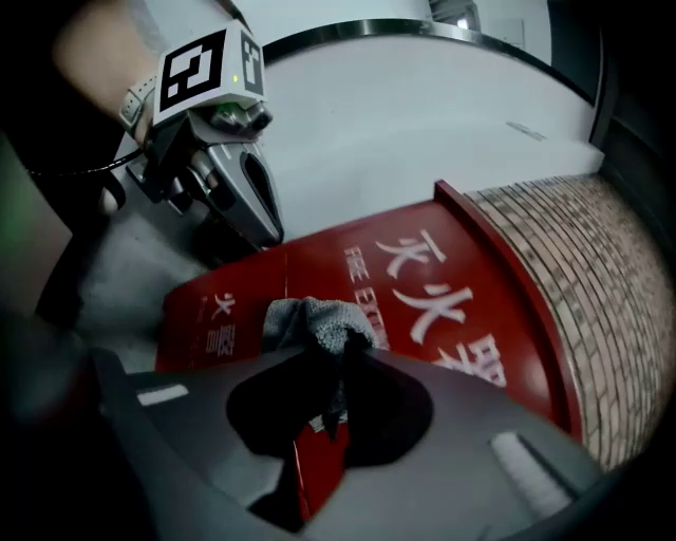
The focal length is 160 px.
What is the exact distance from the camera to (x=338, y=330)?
0.314ft

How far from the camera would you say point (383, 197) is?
427 millimetres

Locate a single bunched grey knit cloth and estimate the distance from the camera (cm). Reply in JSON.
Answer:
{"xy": [313, 322], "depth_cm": 10.4}

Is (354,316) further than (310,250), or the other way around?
(310,250)

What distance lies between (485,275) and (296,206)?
423 mm

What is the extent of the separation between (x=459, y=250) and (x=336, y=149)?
0.413 m

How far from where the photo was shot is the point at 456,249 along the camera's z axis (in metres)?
0.142

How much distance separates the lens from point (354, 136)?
0.367 meters

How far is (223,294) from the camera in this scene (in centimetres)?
20.7

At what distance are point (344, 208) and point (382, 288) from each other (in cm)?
34.9

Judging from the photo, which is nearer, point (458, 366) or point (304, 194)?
point (458, 366)

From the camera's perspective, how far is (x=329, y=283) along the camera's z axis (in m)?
0.167

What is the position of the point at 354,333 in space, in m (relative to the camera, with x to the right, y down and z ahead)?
(0.011, 0.044, 0.098)

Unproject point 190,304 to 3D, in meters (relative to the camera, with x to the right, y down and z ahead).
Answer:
(-0.255, 0.069, 0.218)

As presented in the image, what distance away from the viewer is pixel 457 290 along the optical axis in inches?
4.82

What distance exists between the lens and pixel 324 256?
0.188 meters

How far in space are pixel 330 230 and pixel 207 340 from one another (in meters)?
0.227
